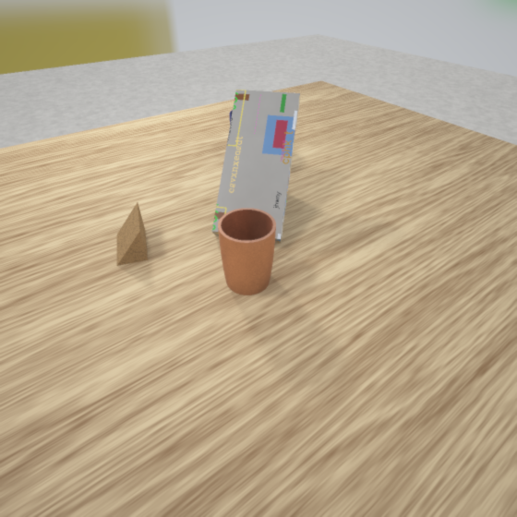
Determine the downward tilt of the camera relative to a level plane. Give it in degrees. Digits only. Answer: 42
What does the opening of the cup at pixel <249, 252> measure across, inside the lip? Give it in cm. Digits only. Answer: 6.1
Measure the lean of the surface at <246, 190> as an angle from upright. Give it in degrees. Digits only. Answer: 53
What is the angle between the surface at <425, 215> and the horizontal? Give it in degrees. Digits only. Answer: 0
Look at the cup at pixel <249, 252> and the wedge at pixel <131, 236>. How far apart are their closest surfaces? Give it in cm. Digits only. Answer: 11.4
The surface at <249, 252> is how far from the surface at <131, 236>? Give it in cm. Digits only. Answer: 18.7
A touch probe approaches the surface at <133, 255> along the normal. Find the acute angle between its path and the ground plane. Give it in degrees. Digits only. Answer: 0
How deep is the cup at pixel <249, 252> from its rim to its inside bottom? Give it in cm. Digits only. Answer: 8.8
